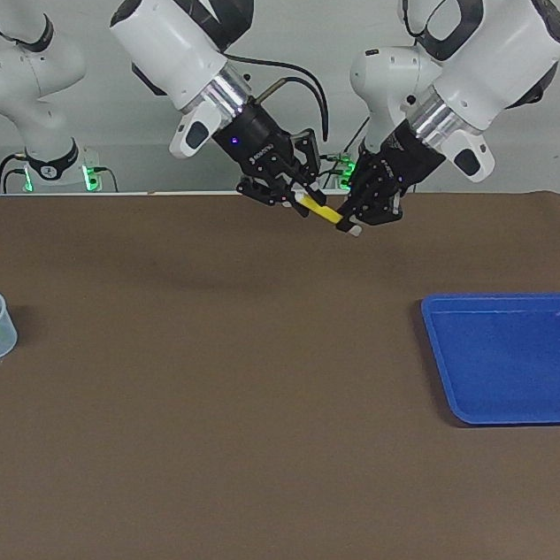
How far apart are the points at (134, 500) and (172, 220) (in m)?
0.596
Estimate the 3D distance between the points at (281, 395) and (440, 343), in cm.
31.2
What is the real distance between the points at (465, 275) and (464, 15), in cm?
60.7
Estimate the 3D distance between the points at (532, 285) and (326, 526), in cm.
66.3
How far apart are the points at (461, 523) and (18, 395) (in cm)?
75.5
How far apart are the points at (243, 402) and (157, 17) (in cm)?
61.0
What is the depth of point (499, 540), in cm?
81.9
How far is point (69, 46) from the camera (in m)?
1.117
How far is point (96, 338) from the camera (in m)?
1.018
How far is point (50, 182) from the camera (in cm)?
131.9
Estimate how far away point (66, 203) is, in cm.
121.8
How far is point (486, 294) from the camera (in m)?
1.055
